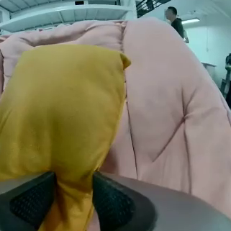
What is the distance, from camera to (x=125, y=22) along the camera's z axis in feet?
0.949

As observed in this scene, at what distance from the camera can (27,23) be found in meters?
0.952

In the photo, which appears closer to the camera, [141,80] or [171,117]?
[171,117]

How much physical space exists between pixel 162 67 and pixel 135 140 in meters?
0.162

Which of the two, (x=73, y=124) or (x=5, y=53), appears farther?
(x=5, y=53)

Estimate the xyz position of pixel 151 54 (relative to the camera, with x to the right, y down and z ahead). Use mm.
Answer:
(89, -134, 241)

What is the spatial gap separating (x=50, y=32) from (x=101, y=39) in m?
0.139

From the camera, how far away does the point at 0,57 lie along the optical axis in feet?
0.581

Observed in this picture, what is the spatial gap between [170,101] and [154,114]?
0.124 ft

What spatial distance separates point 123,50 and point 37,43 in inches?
9.06

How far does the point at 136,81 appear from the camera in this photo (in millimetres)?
256

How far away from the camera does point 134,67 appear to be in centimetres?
26.1

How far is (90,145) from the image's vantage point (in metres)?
0.098

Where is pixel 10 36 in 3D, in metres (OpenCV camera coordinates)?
(-0.288, -0.253, 0.176)

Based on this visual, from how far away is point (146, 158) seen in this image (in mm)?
228

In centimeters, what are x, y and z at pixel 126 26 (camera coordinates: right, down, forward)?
(5.2, -26.4, 28.8)

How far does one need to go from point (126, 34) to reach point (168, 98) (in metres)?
0.217

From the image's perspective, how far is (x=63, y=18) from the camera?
119.5cm

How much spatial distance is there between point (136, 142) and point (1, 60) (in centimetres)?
43.8

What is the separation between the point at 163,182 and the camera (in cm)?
18.5

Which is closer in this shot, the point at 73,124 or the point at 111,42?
the point at 73,124
